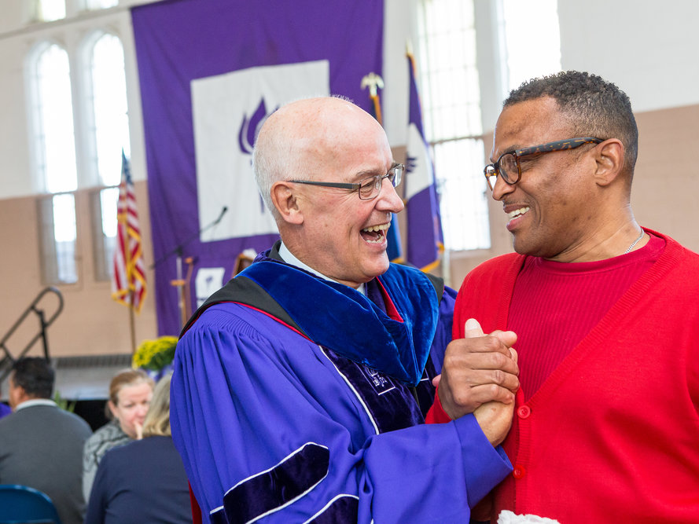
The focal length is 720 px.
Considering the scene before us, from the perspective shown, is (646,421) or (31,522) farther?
(31,522)

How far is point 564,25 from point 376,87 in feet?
7.44

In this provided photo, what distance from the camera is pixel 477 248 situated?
9.22m

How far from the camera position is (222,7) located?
31.6 ft

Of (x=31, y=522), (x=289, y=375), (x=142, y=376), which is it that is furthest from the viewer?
(x=142, y=376)

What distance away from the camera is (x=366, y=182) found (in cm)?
175

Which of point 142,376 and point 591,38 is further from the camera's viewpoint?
point 591,38

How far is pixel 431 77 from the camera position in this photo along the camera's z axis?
949 cm

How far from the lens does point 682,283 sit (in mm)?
1318

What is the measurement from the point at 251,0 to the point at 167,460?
7.92 m

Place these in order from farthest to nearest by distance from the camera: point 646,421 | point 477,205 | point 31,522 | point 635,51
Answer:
point 477,205 → point 635,51 → point 31,522 → point 646,421

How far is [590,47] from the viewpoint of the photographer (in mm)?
8111

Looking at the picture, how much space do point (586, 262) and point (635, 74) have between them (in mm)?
7316

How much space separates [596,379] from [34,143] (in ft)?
39.1

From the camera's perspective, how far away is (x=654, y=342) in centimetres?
130

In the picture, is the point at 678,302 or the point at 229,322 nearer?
the point at 678,302

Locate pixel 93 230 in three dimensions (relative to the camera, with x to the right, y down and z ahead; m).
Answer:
(-3.98, -0.49, 11.24)

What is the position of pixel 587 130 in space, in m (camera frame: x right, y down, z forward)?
(0.47, -0.26, 1.42)

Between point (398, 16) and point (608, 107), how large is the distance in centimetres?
813

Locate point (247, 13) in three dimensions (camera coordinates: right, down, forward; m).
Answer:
(-1.34, -3.25, 9.48)

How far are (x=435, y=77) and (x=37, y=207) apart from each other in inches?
259

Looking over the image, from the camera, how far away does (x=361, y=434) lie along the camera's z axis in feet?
5.29

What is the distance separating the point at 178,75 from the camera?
9.84 metres
